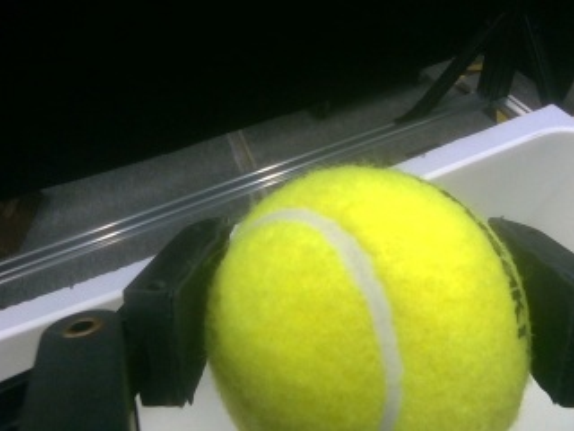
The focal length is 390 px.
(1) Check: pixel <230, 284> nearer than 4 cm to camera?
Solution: No
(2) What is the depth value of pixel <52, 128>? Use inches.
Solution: It's roughly 39.4 in from the lens.
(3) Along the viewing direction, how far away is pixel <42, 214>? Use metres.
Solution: 1.276 m, roughly.
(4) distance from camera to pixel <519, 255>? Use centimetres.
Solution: 8.2 cm from the camera.
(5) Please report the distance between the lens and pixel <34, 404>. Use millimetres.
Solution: It's about 52 mm away.
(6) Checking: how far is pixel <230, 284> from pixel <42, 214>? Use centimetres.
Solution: About 141.3 cm.
